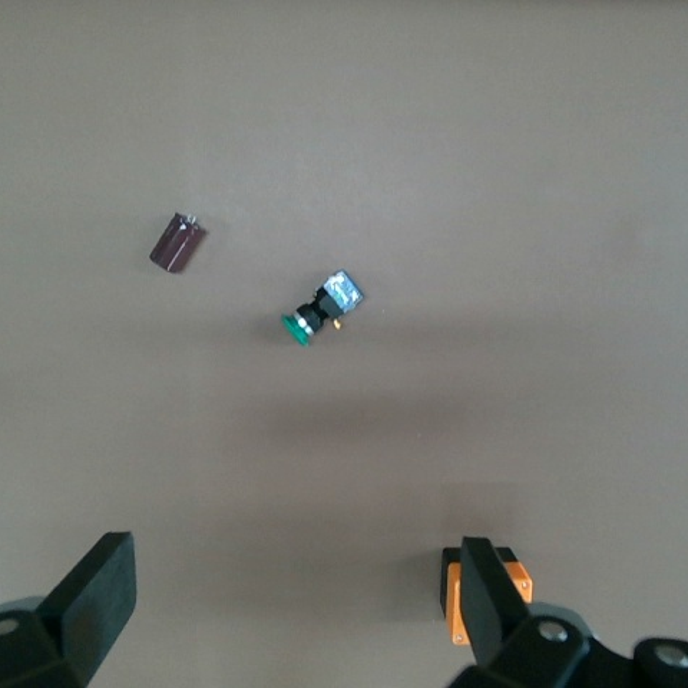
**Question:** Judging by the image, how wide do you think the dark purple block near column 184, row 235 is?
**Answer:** About 3.1 cm, judging by the image.

